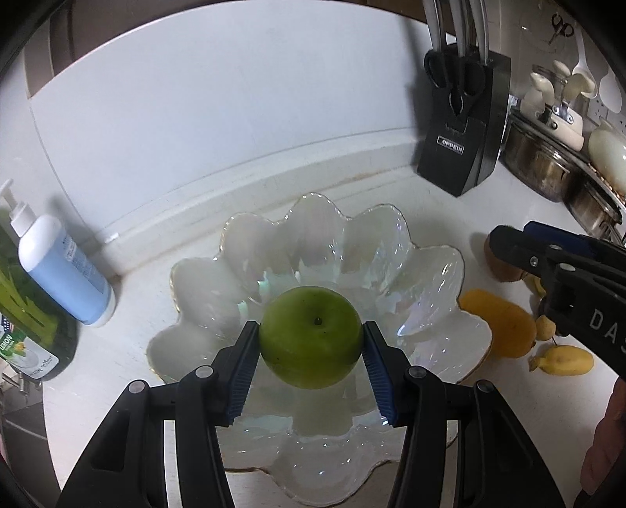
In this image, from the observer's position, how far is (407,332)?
0.513 ft

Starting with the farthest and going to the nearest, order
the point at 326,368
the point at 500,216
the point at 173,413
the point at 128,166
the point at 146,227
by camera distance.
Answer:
the point at 500,216 → the point at 146,227 → the point at 128,166 → the point at 326,368 → the point at 173,413

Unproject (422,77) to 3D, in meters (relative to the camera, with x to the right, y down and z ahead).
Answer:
(0.166, -0.278, 0.244)

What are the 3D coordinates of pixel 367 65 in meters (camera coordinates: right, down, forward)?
(0.069, -0.241, 0.209)

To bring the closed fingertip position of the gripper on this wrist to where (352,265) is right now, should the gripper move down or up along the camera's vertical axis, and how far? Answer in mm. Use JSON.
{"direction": "up", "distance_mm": 35}

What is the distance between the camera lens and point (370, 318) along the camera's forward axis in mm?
176

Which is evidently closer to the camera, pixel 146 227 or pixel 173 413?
pixel 173 413

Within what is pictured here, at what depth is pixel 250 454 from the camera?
89 millimetres

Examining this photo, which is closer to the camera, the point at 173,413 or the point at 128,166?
the point at 173,413

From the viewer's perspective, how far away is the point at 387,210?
0.171 m

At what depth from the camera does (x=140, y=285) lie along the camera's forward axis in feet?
0.720

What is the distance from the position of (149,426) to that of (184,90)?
244 millimetres

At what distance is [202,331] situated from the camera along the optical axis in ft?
0.477

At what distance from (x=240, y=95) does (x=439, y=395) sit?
26.6 centimetres

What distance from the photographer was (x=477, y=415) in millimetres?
50

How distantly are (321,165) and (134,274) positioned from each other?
10.34 inches

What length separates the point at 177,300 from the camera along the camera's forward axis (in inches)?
5.47

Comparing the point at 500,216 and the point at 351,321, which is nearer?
the point at 351,321

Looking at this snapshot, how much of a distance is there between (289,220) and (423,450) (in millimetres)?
173

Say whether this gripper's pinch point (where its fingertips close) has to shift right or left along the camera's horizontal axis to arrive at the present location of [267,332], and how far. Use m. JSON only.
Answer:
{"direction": "left", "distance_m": 0.018}

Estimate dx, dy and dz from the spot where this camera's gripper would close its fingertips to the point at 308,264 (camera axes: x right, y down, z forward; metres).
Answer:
(-0.001, -0.035, 0.065)

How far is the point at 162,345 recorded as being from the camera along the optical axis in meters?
0.115

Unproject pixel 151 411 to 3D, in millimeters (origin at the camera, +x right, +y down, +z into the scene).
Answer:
(-54, 50, 58)

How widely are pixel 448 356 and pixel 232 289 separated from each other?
15.4 centimetres

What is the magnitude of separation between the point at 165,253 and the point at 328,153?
0.754 ft

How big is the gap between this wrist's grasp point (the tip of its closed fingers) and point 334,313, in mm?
31

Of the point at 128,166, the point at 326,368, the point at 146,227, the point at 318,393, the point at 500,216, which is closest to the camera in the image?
the point at 326,368
